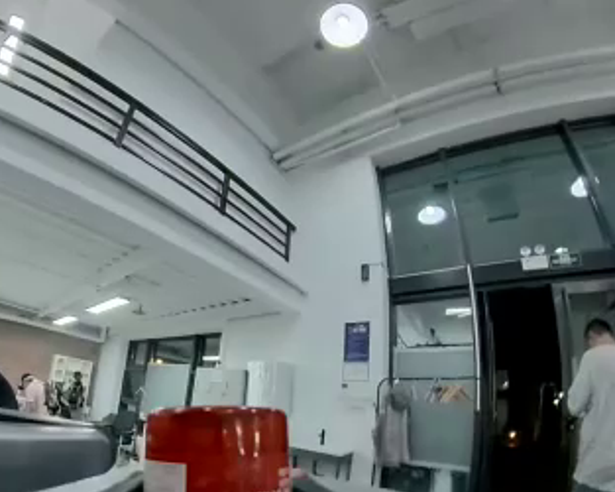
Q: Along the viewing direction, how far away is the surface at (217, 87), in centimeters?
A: 373.5
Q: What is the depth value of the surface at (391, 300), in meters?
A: 3.647
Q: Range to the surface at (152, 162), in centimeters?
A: 255.0
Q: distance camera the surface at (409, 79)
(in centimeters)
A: 439.2
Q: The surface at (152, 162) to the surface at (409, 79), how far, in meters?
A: 3.809
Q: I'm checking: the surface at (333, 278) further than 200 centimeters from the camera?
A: Yes
